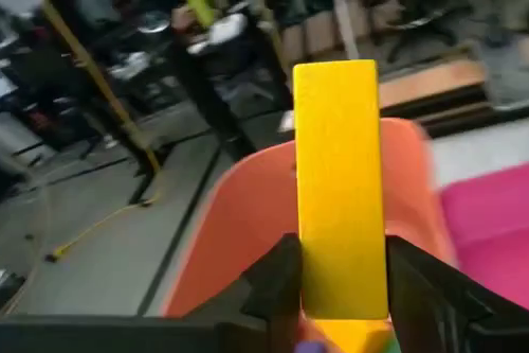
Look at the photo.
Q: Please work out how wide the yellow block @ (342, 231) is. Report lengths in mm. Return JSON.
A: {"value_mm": 24}
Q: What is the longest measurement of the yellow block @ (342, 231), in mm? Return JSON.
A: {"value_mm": 76}
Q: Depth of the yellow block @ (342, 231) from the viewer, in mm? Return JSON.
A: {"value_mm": 100}
